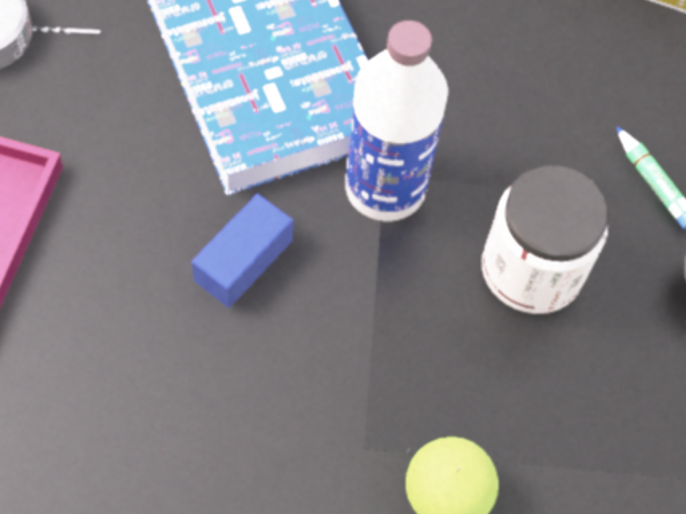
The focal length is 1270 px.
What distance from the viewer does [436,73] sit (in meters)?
0.923

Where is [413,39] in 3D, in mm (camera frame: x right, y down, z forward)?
(49, -152, 884)

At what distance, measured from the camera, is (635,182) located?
1.086 m

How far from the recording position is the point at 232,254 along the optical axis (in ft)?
3.261

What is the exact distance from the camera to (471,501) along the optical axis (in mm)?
901

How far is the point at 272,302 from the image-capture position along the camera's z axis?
1.020m

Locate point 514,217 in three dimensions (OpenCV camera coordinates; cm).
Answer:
(12.8, -2.9, 94.4)

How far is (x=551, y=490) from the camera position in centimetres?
96.4

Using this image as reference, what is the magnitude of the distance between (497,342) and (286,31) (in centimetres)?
32.5

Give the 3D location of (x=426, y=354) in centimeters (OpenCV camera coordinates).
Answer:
(6.6, 7.7, 100.7)

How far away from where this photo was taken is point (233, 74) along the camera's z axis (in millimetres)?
1073

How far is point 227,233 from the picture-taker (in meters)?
1.002

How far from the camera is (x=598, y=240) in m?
0.941
